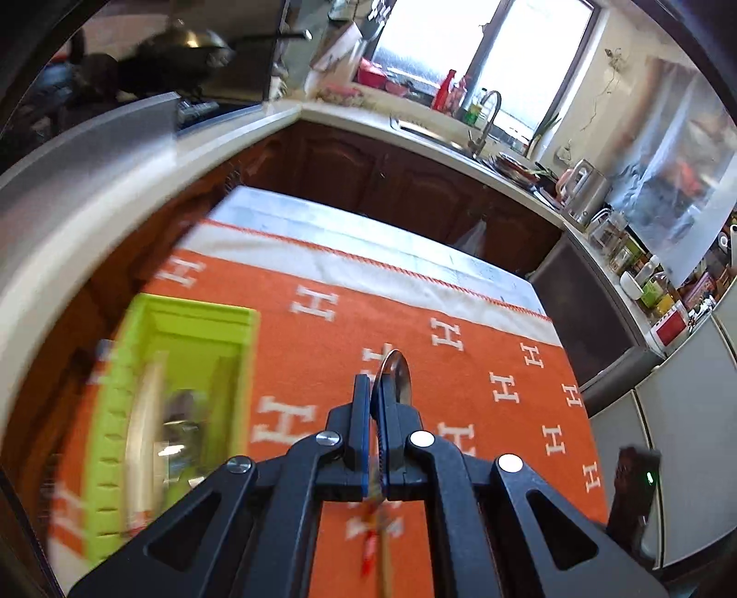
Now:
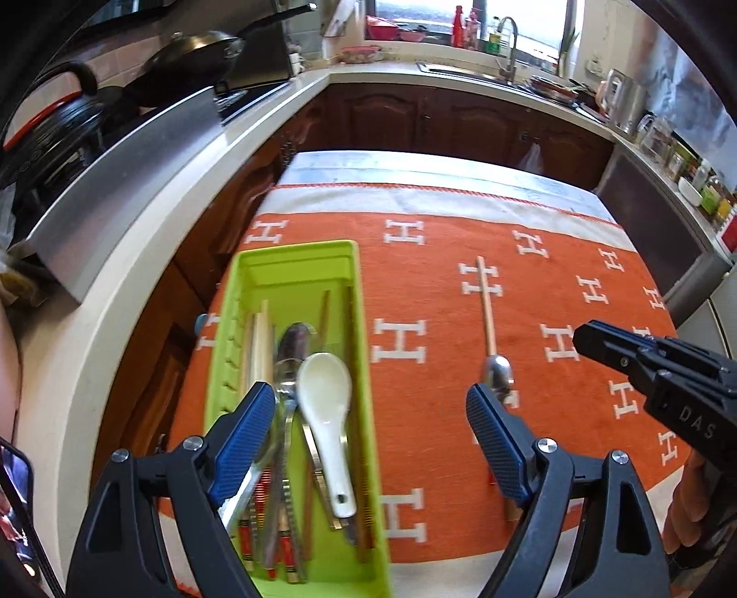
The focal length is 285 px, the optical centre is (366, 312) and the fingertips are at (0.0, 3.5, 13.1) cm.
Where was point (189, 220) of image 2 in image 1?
[111, 242]
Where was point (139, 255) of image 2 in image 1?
[46, 272]
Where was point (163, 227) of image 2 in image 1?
[79, 246]
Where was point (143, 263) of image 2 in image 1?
[49, 282]
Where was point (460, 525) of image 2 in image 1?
out of view
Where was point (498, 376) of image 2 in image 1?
[379, 477]
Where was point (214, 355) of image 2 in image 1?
[100, 400]
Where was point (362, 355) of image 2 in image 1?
[239, 435]
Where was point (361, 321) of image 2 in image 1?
[246, 398]
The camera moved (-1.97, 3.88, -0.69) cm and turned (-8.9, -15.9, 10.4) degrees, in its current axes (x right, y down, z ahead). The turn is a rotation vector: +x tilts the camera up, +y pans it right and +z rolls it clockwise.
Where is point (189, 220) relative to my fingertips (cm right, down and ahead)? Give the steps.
Match in image 1: (111, 242)
Lens distortion: too large to triangulate
Depth: about 25.5 cm
Right of the camera: about -19.4 cm
Down from the camera: about -10.1 cm
From the fingertips = (right, down, depth) - fingertips = (-19.4, -10.1, 25.5) - (0.0, 3.5, 13.1) = (-19.4, -13.6, 12.4) cm
Would closing now pinch that exact spot? no
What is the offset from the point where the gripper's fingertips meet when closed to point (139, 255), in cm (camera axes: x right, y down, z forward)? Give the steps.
Match in image 1: (46, 272)
Lens distortion: too large to triangulate
Depth: about 18.9 cm
Right of the camera: about -20.2 cm
Down from the camera: about -5.1 cm
From the fingertips = (right, down, depth) - fingertips = (-20.2, -5.1, 18.9) - (0.0, 3.5, 13.1) = (-20.2, -8.6, 5.8) cm
Would closing now pinch that exact spot? no
